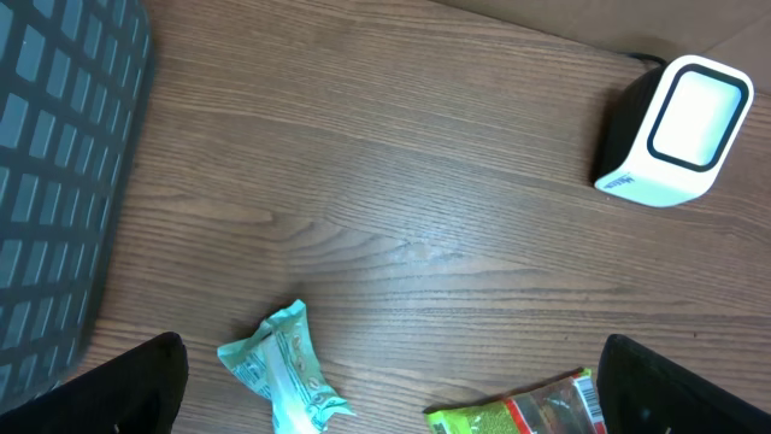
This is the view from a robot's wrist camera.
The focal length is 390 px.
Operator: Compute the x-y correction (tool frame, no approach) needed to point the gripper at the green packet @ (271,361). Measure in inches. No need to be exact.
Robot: left: 4 and down: 7
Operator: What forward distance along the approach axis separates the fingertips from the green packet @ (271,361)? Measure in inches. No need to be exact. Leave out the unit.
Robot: 6
